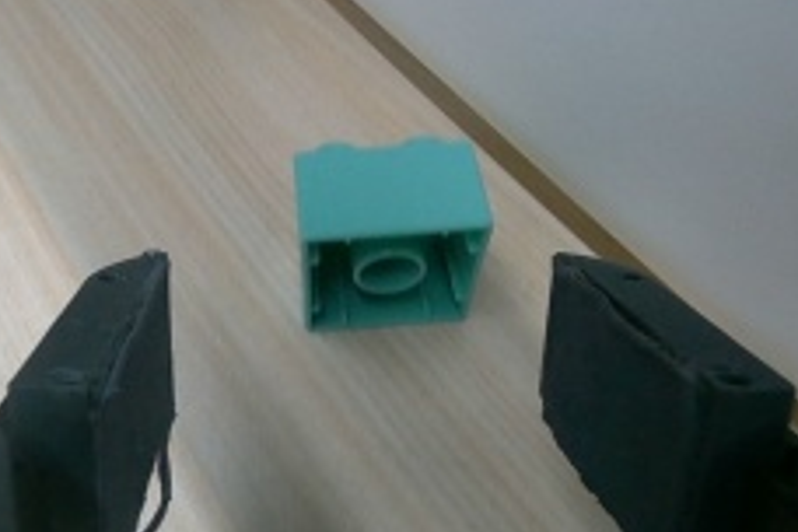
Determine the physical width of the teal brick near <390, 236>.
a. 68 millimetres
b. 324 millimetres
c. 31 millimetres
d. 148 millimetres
c. 31 millimetres
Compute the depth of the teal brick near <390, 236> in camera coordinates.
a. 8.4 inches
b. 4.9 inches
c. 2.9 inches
b. 4.9 inches
